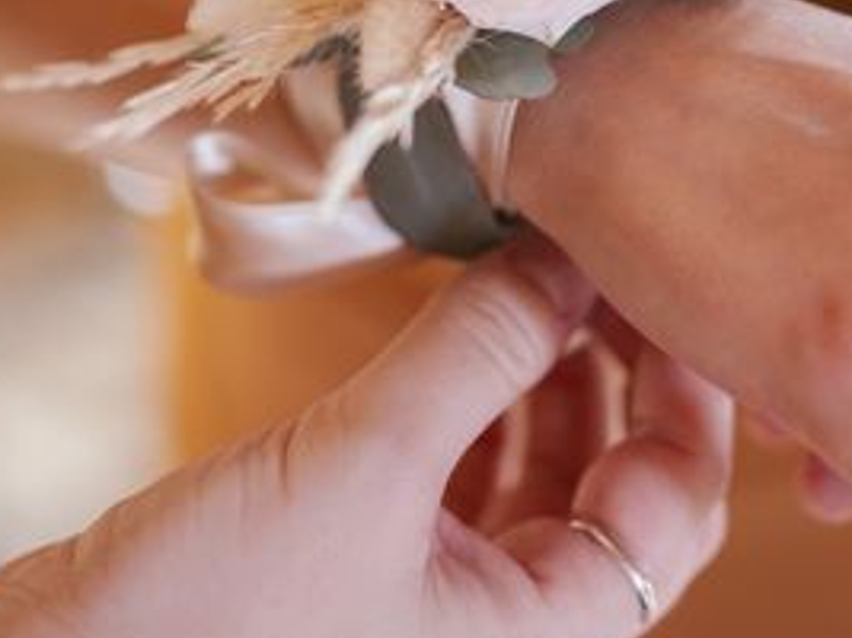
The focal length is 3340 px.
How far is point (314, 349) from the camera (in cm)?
75.5
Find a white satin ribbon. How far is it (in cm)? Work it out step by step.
Position in the image: (285, 189)
Edges: (126, 205), (505, 154)
Size in the image = sqrt((505 - 126)^2 + (205 - 154)^2) = 382 px
Physical size: about 7.2 cm
Distance from the camera = focal length * physical size / size in the image = 3340 * 7.2 / 382 = 63.0 cm
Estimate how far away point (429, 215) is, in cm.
60.7
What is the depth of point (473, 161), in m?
0.600
